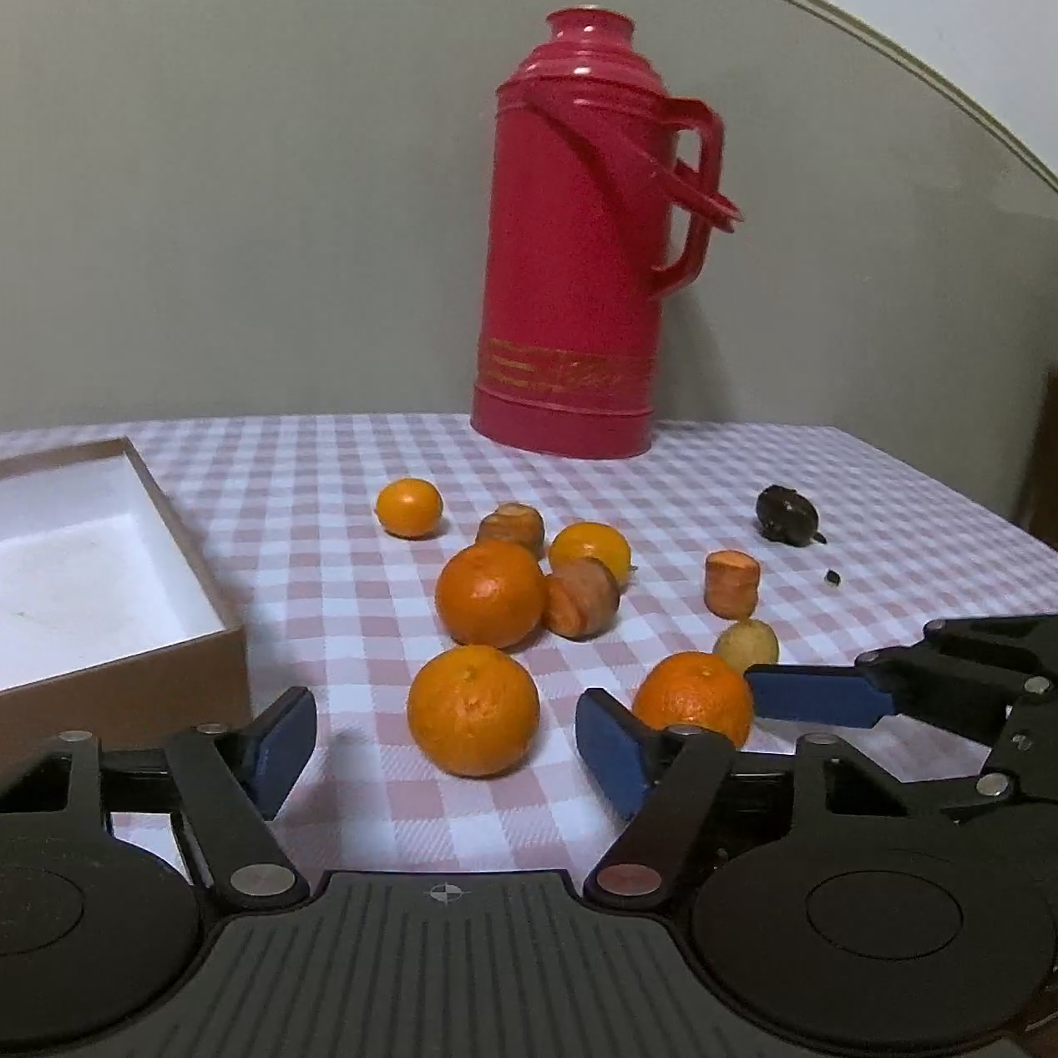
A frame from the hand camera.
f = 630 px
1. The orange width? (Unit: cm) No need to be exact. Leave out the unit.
4
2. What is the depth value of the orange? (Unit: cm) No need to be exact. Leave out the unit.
17
